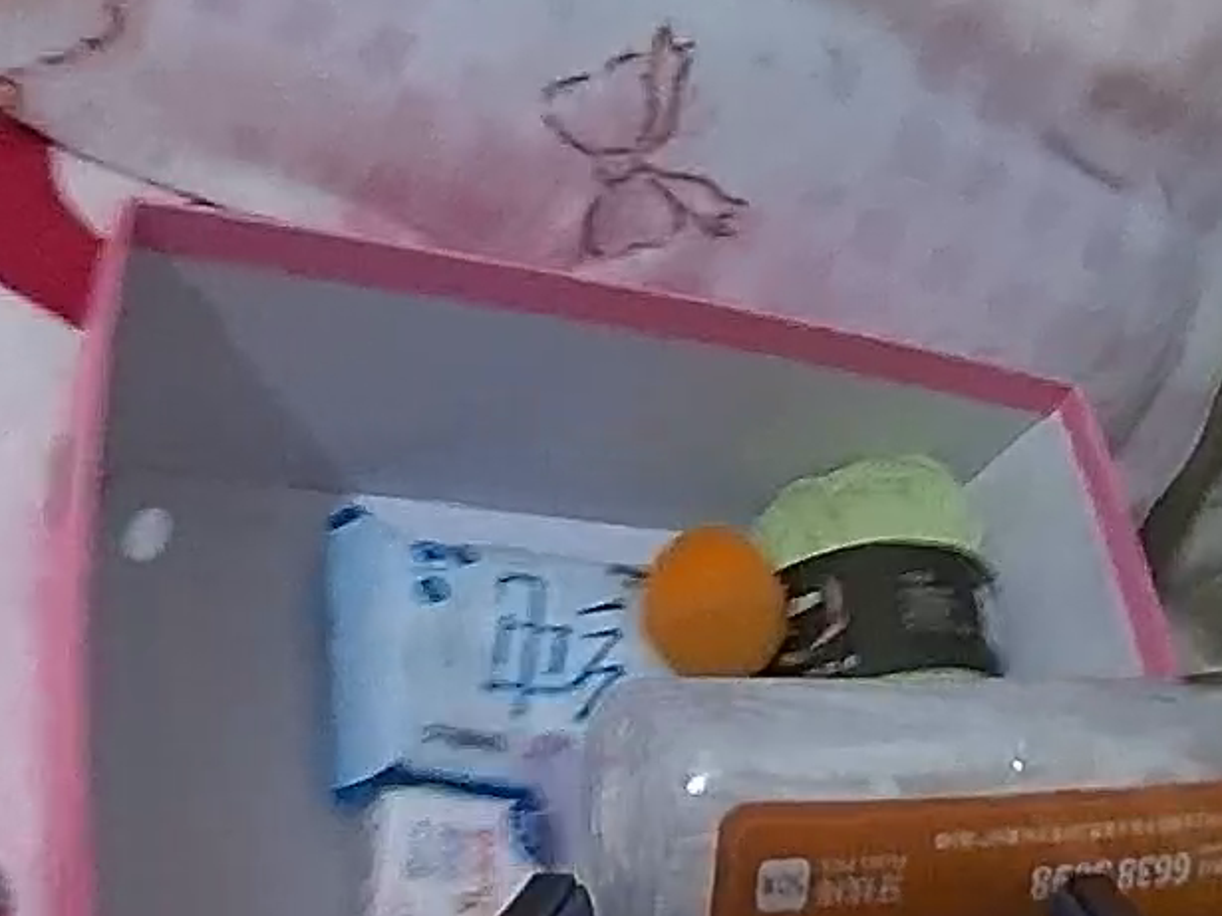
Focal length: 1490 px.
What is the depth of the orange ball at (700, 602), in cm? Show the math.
Actual size ≈ 3.9 cm
Opposite edges: (640, 602), (783, 602)
Size in pixels = 783 - 640 = 143 px
Depth = focal length * actual size / size in pixels = 1490 * 3.9 / 143 = 40.6 cm
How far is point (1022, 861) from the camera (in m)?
0.155
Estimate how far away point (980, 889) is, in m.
0.154
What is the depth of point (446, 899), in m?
0.352
